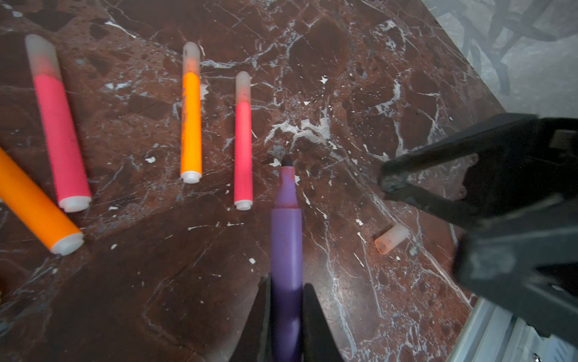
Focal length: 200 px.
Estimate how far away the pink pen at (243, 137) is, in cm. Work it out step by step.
Real size: about 13.3 cm
Edges: (243, 71), (243, 210)
Size in pixels = 210 - 71 = 139 px
Distance = focal length * real size / size in pixels = 200 * 13.3 / 139 = 19.1 cm
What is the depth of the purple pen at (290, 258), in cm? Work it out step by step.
Real size: about 1.4 cm
Edges: (271, 258), (302, 258)
Size in pixels = 302 - 271 = 31 px
Distance = focal length * real size / size in pixels = 200 * 1.4 / 31 = 9.0 cm
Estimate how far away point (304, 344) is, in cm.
6.2
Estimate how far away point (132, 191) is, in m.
0.155
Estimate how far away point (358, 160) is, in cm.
24.3
